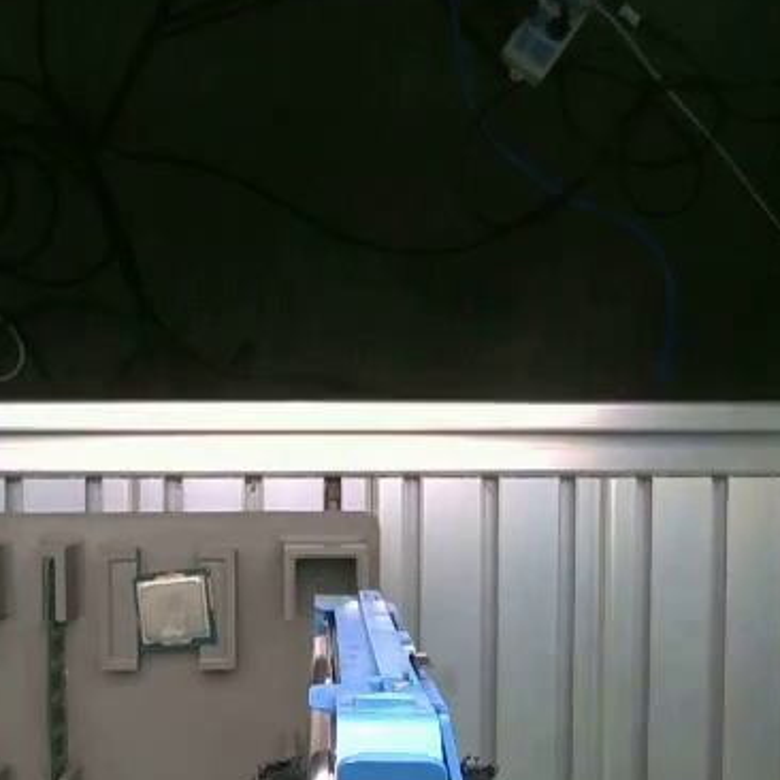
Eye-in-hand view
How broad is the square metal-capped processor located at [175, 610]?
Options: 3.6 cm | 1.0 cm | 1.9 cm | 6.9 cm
3.6 cm
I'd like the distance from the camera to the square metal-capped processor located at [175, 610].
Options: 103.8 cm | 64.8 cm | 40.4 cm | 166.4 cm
40.4 cm
